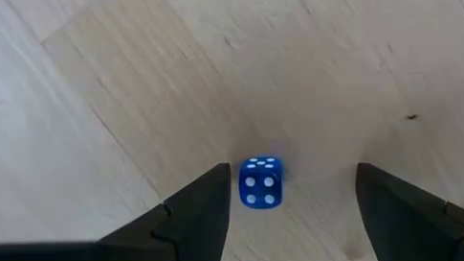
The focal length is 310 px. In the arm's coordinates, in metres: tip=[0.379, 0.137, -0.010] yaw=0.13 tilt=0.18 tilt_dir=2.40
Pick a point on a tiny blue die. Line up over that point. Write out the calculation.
Tiny blue die: pixel (262, 183)
Going straight down, the gripper lands at: (297, 178)
Error right in the picture ≈ -0.011 m
Error up in the picture ≈ 0.001 m
Picture right, in the arm's axes = (cos(yaw), sin(yaw)) = (cos(0.13), sin(0.13)) = (0.992, 0.130)
Picture up, in the arm's axes = (-sin(yaw), cos(yaw)) = (-0.130, 0.992)
Move = error right × picture right + error up × picture up = -0.011 × (0.992, 0.130) + 0.001 × (-0.130, 0.992) = (-0.011, 0.000) m
Goal = tip + move = (0.379, 0.137) + (-0.011, 0.000) = (0.368, 0.137) m
Length of the move = √((-0.011)² + 0.000²) = 0.011 m
Lined up before moving (within 0.02 m)? 0.011 < 0.02, so yes
